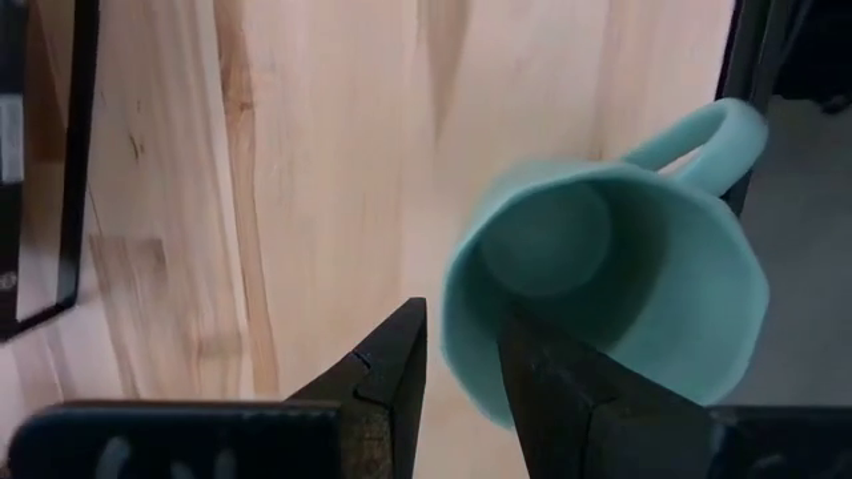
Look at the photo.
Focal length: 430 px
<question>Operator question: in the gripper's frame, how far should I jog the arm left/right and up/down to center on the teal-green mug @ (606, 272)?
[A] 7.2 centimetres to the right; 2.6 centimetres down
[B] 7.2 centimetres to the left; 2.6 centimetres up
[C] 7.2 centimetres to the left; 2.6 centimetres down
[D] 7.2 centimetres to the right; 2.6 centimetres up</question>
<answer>A</answer>
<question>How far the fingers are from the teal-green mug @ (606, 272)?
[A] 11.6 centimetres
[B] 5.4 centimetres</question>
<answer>A</answer>
